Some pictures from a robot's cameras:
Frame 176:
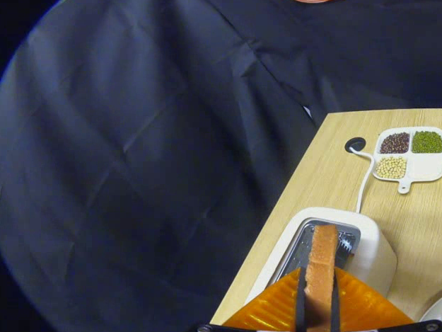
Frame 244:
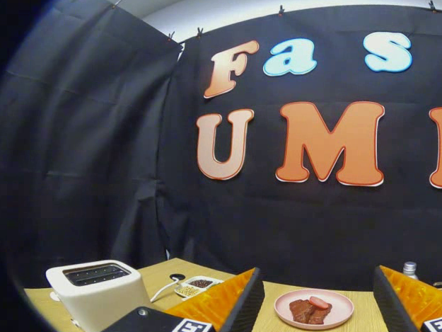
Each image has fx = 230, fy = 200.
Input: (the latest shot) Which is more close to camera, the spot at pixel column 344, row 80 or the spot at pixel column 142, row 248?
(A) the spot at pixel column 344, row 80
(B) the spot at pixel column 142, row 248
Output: (A) the spot at pixel column 344, row 80
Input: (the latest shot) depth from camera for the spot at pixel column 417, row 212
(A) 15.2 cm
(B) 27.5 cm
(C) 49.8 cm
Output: (C) 49.8 cm
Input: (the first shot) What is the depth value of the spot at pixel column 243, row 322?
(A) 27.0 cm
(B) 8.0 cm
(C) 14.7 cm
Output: (B) 8.0 cm
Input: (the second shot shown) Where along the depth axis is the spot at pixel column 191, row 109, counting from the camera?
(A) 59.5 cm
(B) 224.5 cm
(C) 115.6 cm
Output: (C) 115.6 cm
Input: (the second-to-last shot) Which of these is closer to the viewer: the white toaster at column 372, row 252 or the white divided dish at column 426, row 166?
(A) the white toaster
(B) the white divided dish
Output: (A) the white toaster
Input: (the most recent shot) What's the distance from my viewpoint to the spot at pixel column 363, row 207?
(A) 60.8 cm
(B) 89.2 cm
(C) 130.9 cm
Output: (A) 60.8 cm
